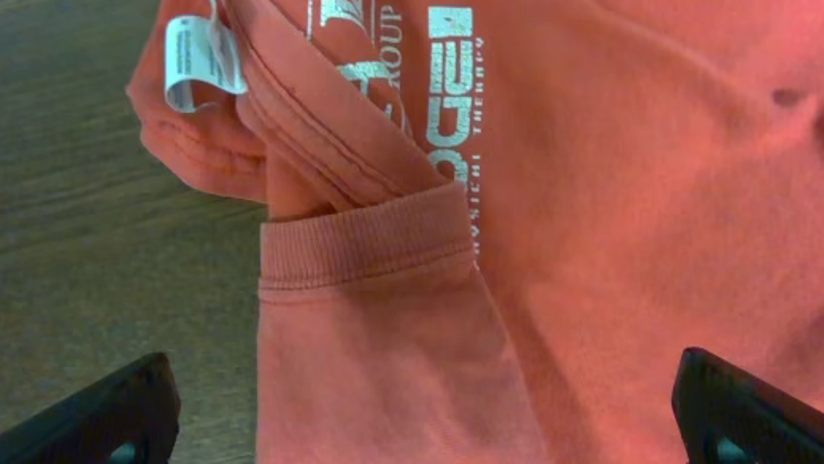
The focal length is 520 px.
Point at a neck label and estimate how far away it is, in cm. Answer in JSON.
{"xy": [205, 61], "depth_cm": 16.4}
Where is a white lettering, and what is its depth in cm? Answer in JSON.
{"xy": [432, 85], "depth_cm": 17.7}
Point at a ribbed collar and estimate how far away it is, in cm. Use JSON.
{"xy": [365, 234], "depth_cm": 14.6}
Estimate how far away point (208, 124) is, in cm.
16.8
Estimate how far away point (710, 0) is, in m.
0.18
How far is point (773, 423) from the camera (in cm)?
6.9
